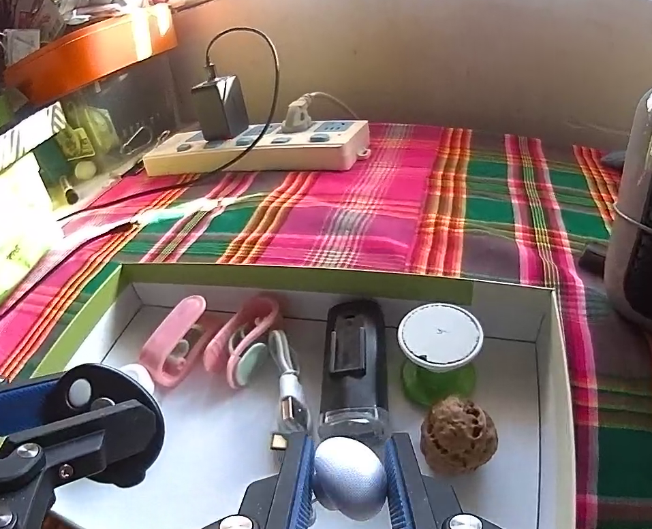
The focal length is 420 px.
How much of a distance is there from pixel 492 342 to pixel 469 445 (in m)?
0.072

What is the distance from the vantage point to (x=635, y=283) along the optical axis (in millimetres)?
167

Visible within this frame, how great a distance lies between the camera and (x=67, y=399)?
125 mm

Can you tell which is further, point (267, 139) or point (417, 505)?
point (267, 139)

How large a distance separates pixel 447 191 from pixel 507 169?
78mm

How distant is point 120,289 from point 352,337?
5.92 inches

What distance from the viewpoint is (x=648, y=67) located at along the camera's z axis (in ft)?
1.113

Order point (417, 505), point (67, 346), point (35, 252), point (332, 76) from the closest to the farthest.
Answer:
point (417, 505) < point (67, 346) < point (35, 252) < point (332, 76)

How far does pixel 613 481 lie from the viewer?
0.122 metres

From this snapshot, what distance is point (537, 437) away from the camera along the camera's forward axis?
0.144m

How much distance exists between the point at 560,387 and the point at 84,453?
0.534ft

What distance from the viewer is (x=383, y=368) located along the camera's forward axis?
168 millimetres

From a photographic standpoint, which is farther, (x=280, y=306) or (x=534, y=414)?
(x=280, y=306)

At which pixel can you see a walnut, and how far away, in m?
(457, 433), 0.129 m

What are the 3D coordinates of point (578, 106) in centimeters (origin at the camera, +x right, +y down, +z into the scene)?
(29.5, -20.5, 41.4)

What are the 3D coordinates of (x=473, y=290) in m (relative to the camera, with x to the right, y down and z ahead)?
(0.065, 0.010, 0.178)

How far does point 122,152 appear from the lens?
54.6 cm

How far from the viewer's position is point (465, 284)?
0.583 ft
